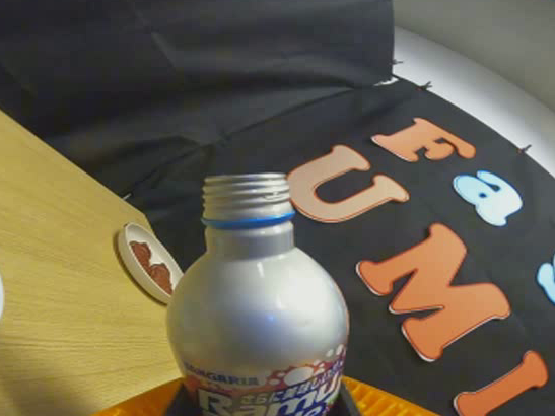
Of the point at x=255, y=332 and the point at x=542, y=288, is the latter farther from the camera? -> Yes.
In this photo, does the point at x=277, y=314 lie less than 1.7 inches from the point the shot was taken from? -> No.
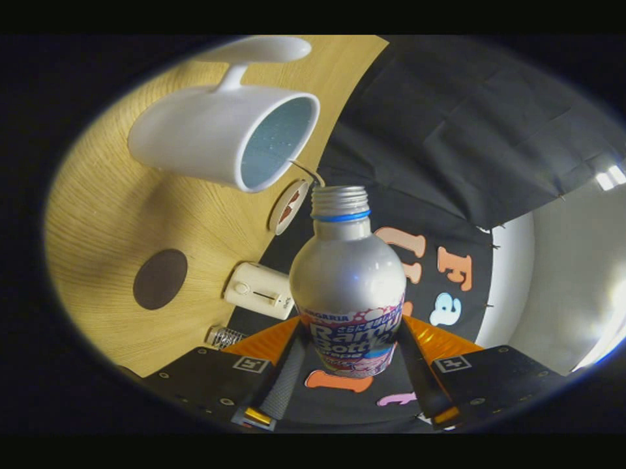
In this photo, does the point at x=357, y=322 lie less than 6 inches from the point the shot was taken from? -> Yes.
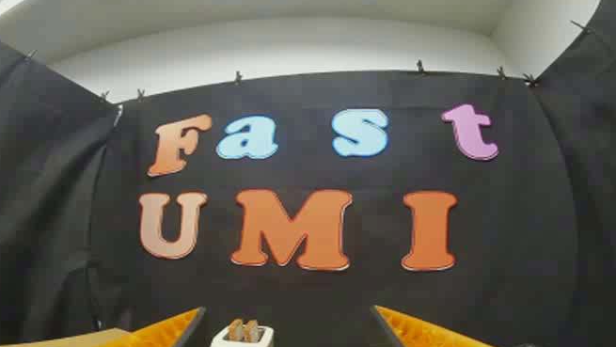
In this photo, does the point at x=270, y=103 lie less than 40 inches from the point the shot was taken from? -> No.
